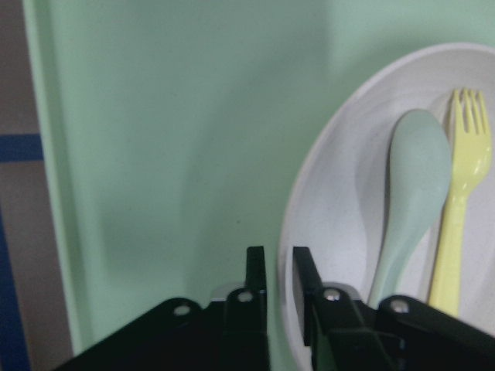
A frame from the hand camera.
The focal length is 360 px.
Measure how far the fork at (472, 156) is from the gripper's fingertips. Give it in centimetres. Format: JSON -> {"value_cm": 11.7}
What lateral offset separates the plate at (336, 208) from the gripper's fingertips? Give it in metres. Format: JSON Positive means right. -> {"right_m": 0.027}
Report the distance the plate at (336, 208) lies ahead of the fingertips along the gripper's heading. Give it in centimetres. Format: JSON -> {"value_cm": 1.8}
